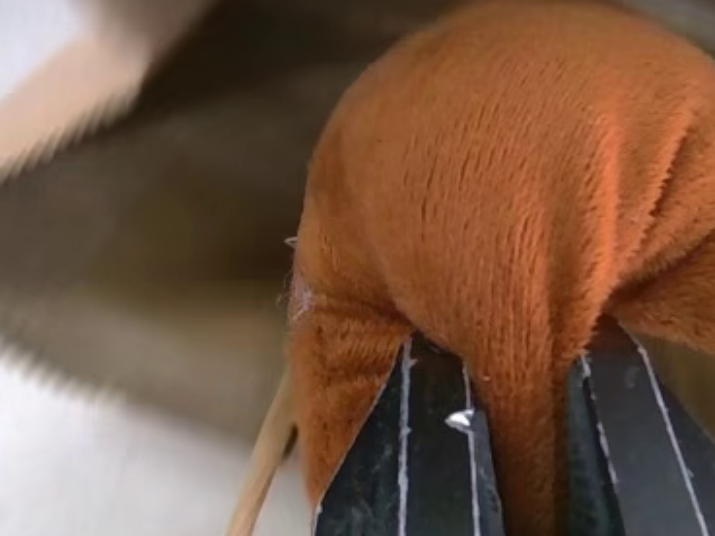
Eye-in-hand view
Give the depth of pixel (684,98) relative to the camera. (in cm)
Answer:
8.6 centimeters
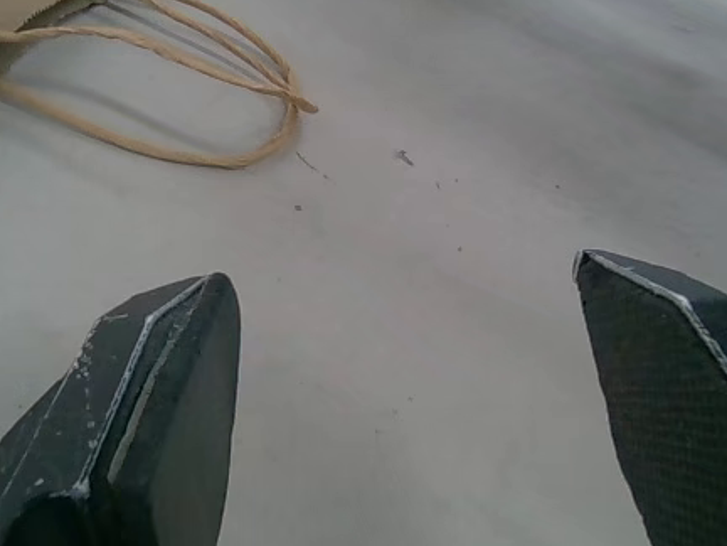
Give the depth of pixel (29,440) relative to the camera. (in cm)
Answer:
6.0 centimeters
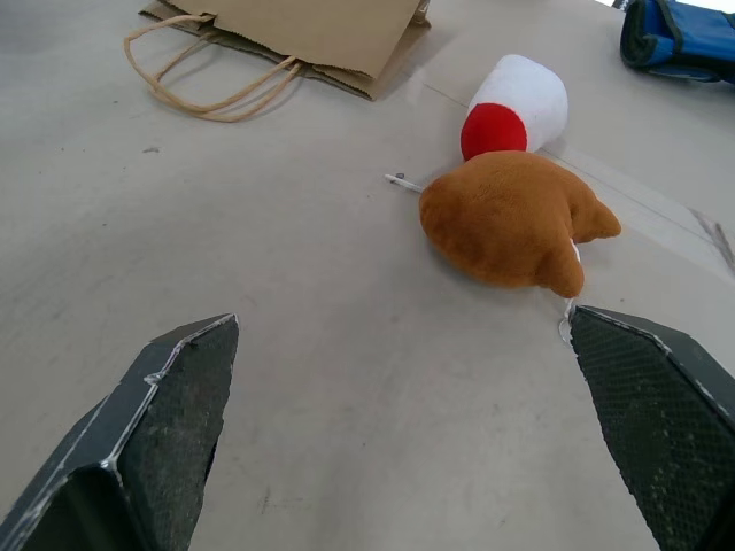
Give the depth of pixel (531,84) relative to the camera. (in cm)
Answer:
29.7 centimeters
